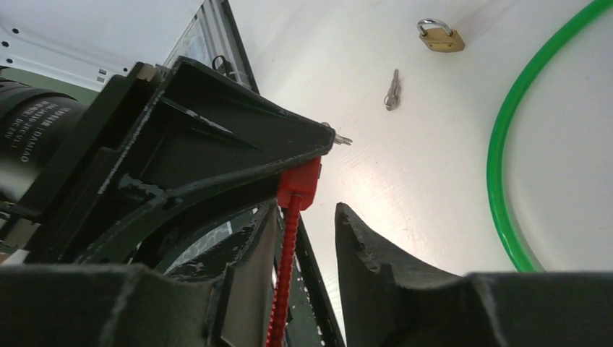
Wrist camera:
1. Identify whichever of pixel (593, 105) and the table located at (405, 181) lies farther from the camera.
table located at (405, 181)
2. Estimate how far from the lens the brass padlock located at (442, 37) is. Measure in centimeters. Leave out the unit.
30.7
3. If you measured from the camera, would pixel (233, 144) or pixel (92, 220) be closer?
pixel (92, 220)
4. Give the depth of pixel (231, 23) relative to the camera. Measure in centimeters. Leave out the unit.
62.4
